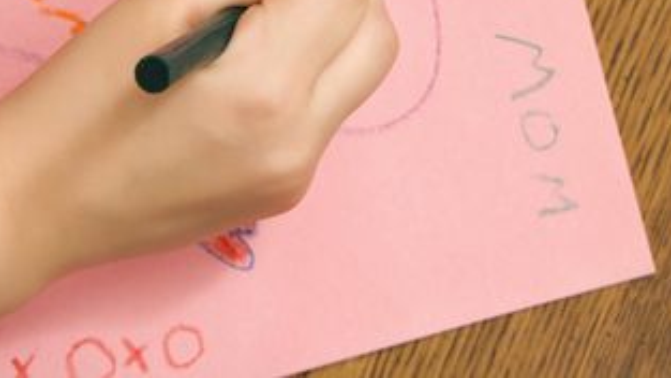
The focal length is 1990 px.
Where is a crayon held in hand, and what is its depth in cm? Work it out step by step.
Pixel: (187, 52)
Endpoints: (138, 84), (245, 9)
Apparent span = sqrt((245 - 138)^2 + (84 - 9)^2) = 131 px
Real span ≈ 4.1 cm
Depth = focal length * real span / apparent span = 1990 * 4.1 / 131 = 62.3 cm
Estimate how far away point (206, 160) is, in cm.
67.0
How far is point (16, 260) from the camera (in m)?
0.688
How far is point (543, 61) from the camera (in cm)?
74.7
